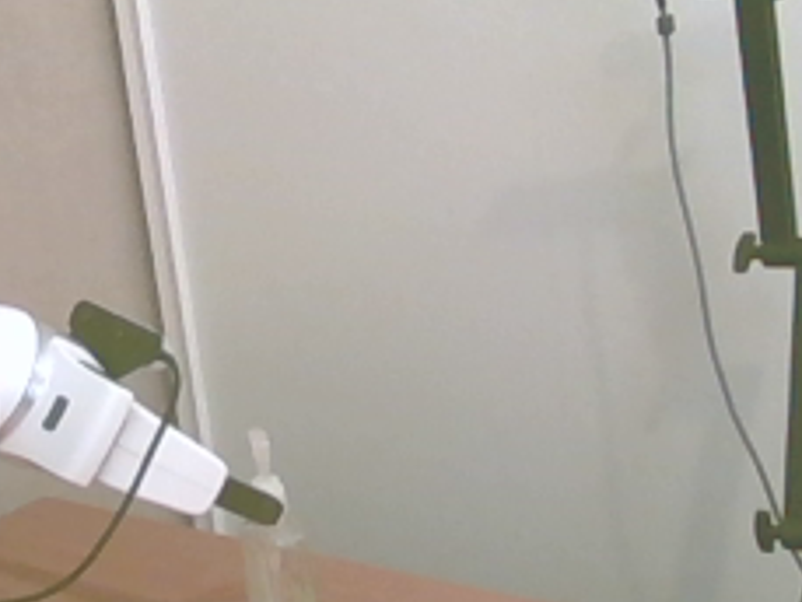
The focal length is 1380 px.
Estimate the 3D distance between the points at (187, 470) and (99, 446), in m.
0.058
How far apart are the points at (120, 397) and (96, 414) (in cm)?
1.7
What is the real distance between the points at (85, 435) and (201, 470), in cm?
7.6
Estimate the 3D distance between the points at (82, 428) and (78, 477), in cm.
2.8
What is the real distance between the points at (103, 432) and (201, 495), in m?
0.077
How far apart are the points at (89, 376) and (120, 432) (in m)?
0.038
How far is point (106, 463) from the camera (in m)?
0.805
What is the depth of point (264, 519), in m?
0.929
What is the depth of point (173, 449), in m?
0.811
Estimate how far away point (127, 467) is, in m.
0.803
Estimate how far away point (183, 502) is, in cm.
82.2
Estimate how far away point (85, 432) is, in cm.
79.2
